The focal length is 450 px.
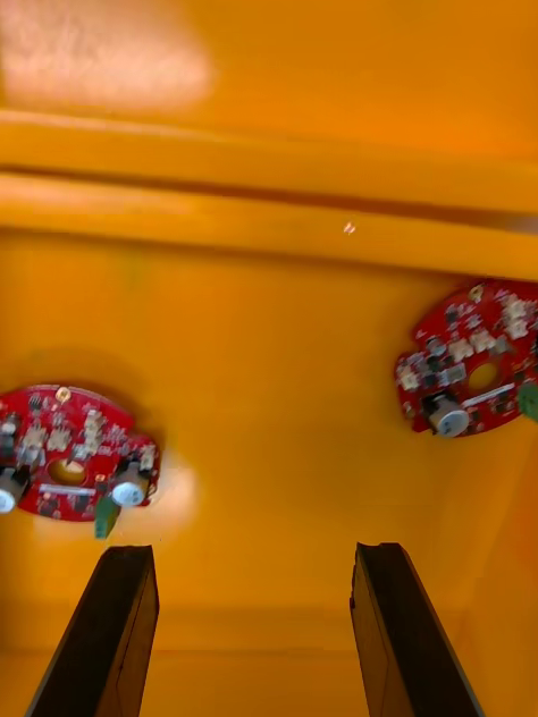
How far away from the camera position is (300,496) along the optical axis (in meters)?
0.26

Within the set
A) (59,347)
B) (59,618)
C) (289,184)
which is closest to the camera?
(289,184)

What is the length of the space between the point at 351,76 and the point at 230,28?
0.05m

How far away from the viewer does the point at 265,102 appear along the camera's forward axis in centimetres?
18.1

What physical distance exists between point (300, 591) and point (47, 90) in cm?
29.8

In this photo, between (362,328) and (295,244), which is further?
(362,328)

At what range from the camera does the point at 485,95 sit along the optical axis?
0.616 ft

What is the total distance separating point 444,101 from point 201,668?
1.137 feet

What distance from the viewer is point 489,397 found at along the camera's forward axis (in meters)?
0.24

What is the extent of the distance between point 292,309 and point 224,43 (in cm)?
11.3

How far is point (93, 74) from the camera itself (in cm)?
17.2

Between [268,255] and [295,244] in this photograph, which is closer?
[295,244]

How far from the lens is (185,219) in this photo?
135 mm

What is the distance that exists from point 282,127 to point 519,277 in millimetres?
111

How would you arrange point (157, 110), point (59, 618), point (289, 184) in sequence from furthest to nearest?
point (59, 618) → point (157, 110) → point (289, 184)

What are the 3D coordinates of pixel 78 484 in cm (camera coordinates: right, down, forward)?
(-10.1, 6.7, 23.4)

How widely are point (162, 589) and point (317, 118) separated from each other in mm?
272

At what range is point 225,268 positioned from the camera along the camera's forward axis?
0.671 feet

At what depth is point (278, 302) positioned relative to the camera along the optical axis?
21.3 centimetres

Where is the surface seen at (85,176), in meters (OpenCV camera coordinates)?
(-0.055, -0.054, 0.130)

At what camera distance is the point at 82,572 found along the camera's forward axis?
26.4 centimetres

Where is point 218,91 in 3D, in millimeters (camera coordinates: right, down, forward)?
(-21, -109, 178)

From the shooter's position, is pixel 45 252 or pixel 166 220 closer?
pixel 166 220
